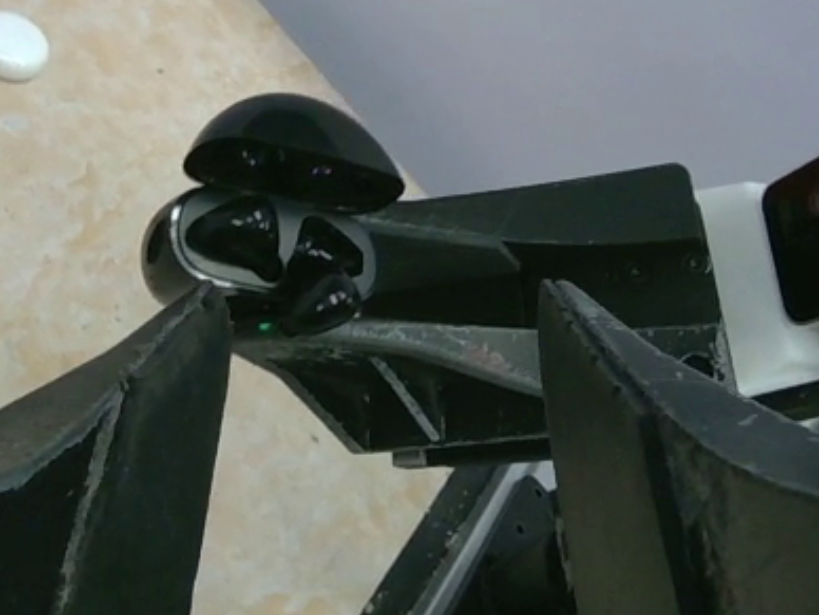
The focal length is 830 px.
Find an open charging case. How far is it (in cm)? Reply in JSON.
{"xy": [269, 241], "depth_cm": 16.2}
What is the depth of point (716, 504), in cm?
6.9
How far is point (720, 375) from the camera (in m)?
0.20
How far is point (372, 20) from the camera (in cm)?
77.8
